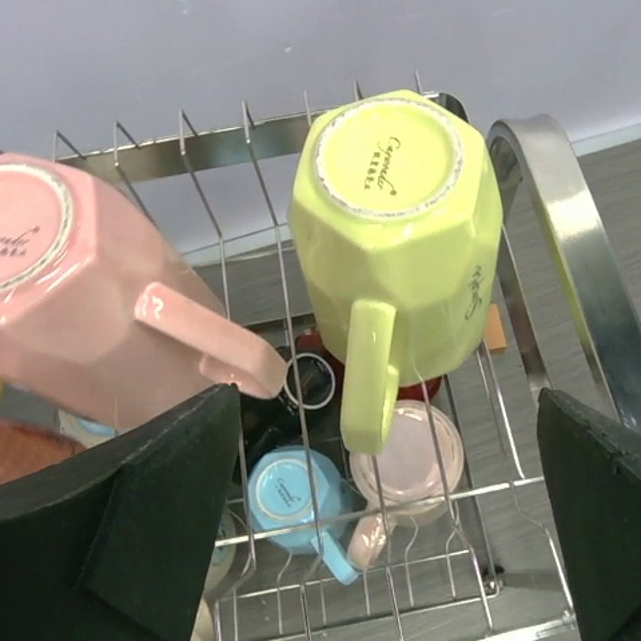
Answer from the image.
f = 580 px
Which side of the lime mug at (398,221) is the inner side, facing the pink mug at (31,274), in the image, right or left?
left
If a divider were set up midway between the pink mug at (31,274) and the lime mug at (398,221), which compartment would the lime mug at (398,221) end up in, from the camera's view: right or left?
right
